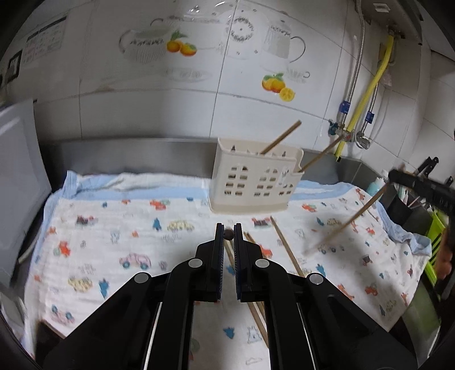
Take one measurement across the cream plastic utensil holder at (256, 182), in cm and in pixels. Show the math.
Actual size ≈ 15.5 cm
Opposite edges: (252, 213), (259, 142)
Size in the image = sqrt((259 - 252)^2 + (213 - 142)^2) = 71 px
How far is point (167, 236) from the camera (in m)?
0.29
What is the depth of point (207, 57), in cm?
30.0
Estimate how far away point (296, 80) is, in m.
0.37
